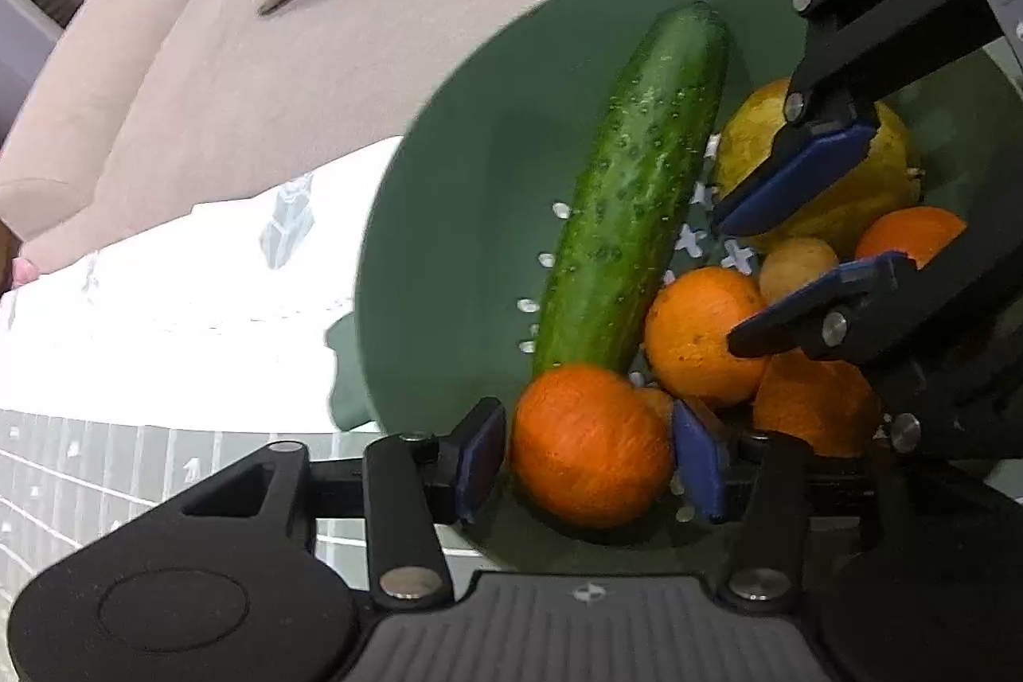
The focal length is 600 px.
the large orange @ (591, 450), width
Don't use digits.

forty-four millimetres

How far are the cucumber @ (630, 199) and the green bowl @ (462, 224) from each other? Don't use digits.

sixty millimetres

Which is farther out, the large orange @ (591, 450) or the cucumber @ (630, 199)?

the cucumber

